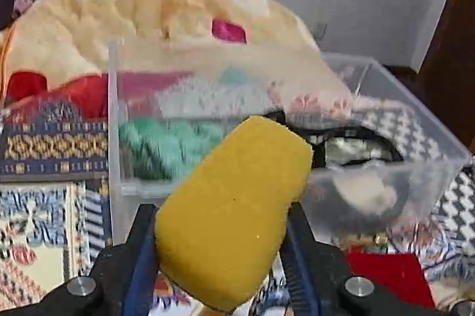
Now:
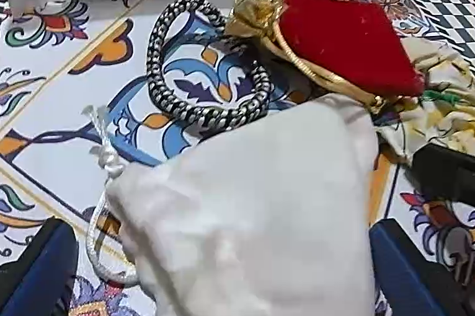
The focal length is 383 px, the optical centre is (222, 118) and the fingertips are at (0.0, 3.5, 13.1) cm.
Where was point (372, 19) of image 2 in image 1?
[409, 270]
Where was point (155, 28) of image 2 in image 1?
[252, 306]
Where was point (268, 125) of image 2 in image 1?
out of view
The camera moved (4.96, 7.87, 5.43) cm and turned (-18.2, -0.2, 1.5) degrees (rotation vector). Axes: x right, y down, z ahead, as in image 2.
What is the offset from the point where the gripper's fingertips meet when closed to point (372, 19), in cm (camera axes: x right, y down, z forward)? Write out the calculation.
Same point in image 1: (409, 270)
Lens distortion: too large to triangulate
Depth ≈ 17.5 cm
Right of the camera ≈ 7.4 cm
Down from the camera ≈ -4.9 cm
Offset = (right, down, depth) - fingertips = (7.4, -4.9, 17.5) - (0.0, 3.5, 13.1) = (7.4, -8.4, 4.4) cm
Would closing now pinch that exact spot? no
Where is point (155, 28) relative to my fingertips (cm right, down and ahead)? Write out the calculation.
Same point in image 1: (252, 306)
Lens distortion: too large to triangulate
Depth ≈ 17.1 cm
Right of the camera ≈ -3.1 cm
Down from the camera ≈ -4.2 cm
Offset = (right, down, depth) - fingertips = (-3.1, -4.2, 17.1) - (0.0, 3.5, 13.1) = (-3.1, -7.7, 4.0) cm
Would closing now pinch that exact spot? no
